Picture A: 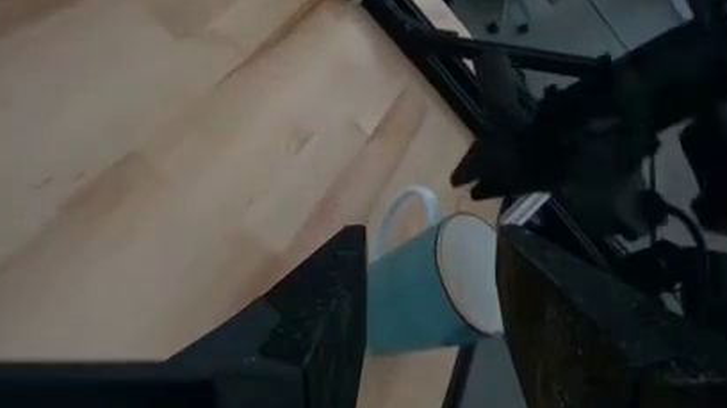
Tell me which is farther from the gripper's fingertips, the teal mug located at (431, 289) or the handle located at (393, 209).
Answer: handle
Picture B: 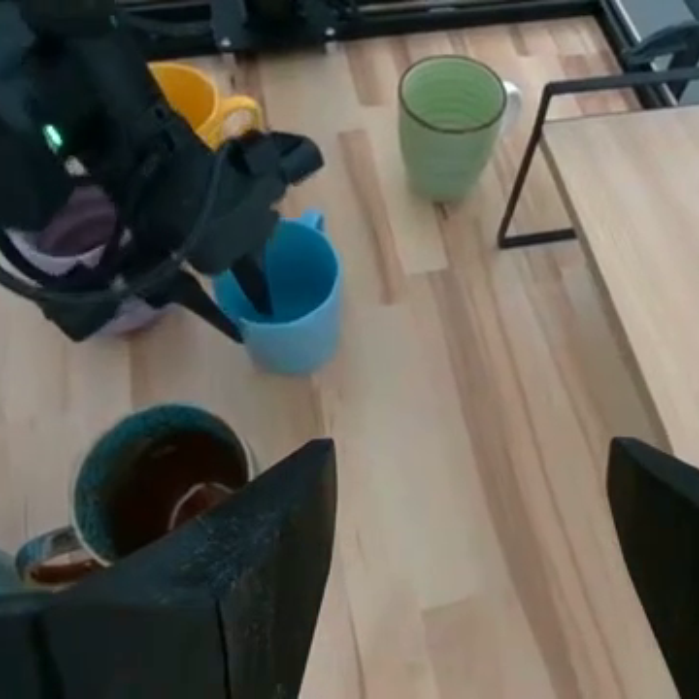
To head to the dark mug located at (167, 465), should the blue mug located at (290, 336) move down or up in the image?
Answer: down
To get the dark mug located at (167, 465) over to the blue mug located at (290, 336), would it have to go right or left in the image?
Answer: right
